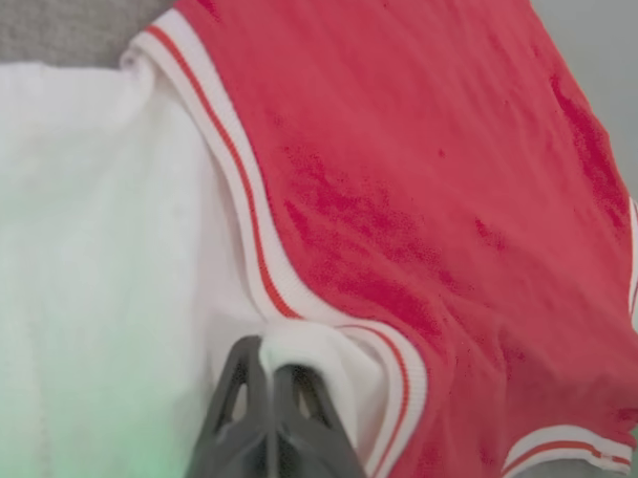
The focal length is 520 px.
Q: How much greater is the camera distance to the spot at (424, 61) than to the spot at (226, 99) in centimeters? A rough figure will do.
A: approx. 9 centimeters
Q: Quick one: depth of the spot at (210, 132) in centimeters? A rough figure will do.
A: approx. 13 centimeters
Q: Which sits in front relative to the camera, the spot at (525, 199) or the garment at pixel (400, 173)? (Use "unknown" if it's out of view.)
A: the garment at pixel (400, 173)
